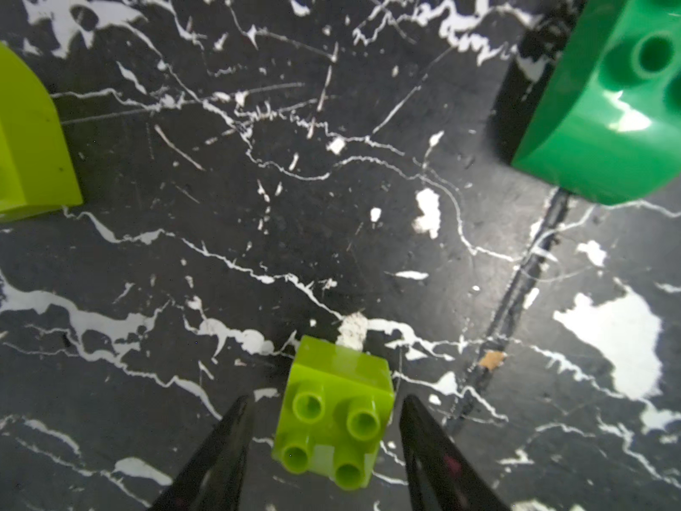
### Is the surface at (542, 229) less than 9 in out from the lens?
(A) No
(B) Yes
(B)

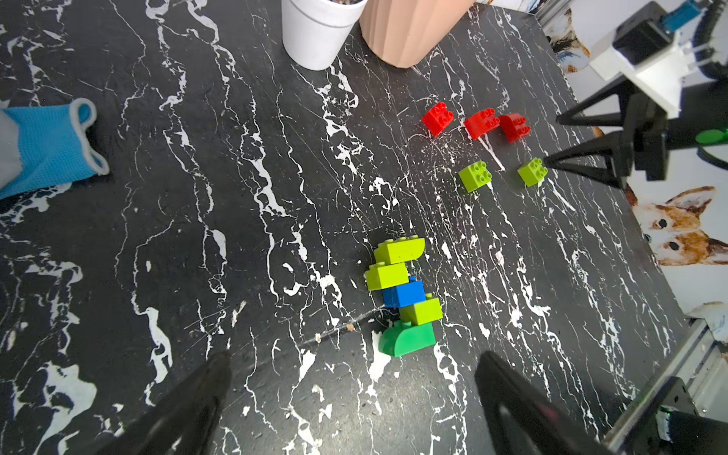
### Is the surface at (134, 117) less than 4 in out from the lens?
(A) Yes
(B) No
(B)

